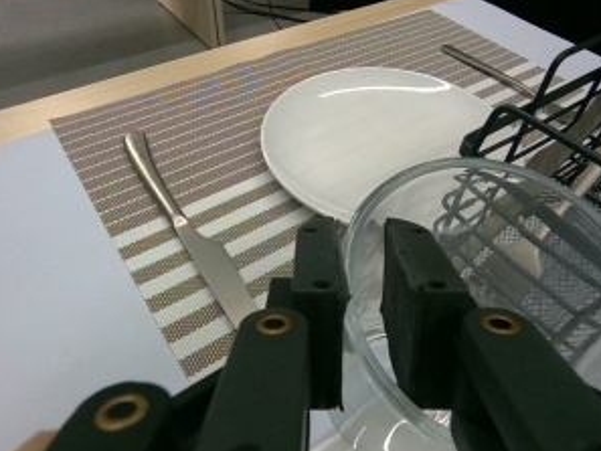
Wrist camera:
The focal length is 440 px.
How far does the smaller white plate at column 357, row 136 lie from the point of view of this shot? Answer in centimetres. 35.4 cm
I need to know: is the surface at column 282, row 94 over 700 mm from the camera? Nope
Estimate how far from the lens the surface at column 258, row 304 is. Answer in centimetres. 25.7 cm
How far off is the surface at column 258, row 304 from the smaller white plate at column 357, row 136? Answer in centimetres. 16.8 cm
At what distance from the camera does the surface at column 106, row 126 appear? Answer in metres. 0.368 m
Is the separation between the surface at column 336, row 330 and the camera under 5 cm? Nope
